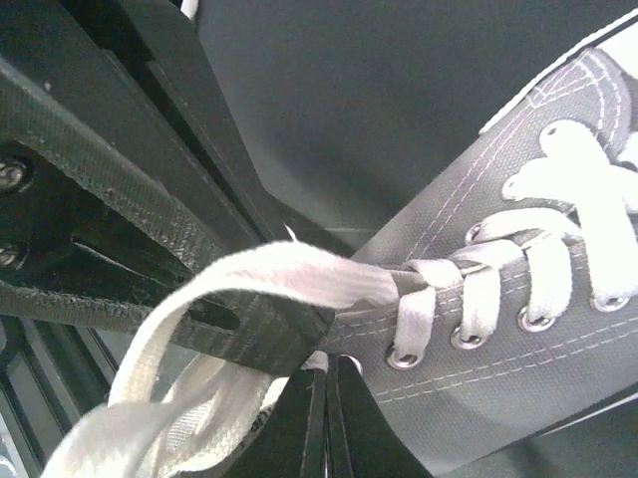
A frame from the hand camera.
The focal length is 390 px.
Q: If I'm looking through this camera, how far away is the point at [94, 324], in centimetres? Roughly is fine.
A: 8 centimeters.
Q: Which has the larger distance to the camera, the point at [550, 185] or the point at [274, 162]?
A: The point at [274, 162].
Q: In this picture, how far from the camera is the point at [323, 136], in centimetres? Roughly is fine.
A: 18 centimeters.
Q: depth from camera for the point at [272, 48]
Use centimetres. Roughly is fine.
A: 20 centimeters.
Q: Depth to the point at [261, 69], please. Use centimetres. Roughly is fine.
A: 20 centimeters.
